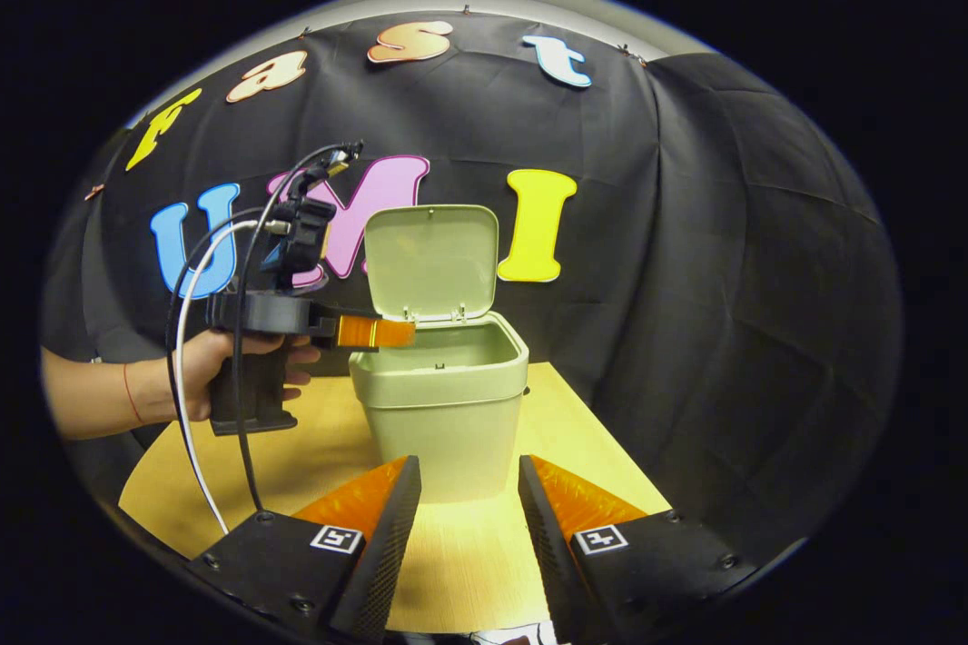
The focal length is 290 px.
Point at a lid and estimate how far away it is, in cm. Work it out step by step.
Pixel: (430, 242)
Edge pixels: (367, 262), (497, 262)
Size in pixels = 497 - 367 = 130 px
Physical size ≈ 19.3 cm
Depth = focal length · physical size / size in pixels = 290 · 19.3 / 130 = 43.1 cm
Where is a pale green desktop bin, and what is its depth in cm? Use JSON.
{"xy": [439, 387], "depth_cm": 27.8}
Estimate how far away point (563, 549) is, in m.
0.064
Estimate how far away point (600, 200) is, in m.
0.571
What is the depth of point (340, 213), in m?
0.503
